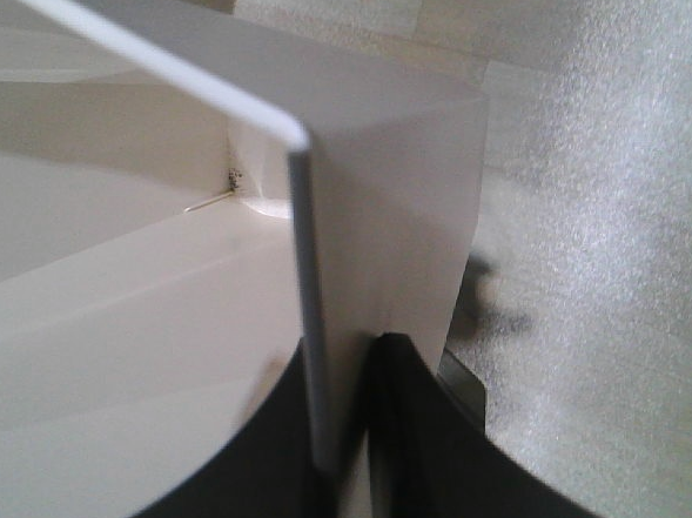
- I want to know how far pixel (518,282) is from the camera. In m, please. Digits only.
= 0.752
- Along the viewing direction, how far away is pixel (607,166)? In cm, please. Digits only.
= 69.9
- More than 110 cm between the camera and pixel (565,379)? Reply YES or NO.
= NO
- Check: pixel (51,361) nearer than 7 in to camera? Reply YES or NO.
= NO
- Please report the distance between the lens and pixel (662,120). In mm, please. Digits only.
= 673
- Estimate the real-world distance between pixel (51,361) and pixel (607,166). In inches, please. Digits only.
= 24.8
